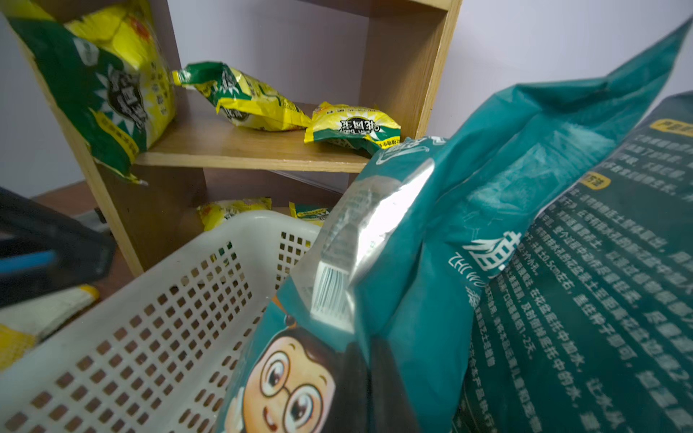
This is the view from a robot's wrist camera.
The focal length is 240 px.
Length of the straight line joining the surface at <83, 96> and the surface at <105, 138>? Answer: Approx. 2.9cm
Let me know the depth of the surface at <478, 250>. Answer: Approx. 13.5cm
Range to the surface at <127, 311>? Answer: Approx. 19.2cm
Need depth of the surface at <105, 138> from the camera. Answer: Approx. 19.4cm
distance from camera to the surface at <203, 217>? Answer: Approx. 41.7cm
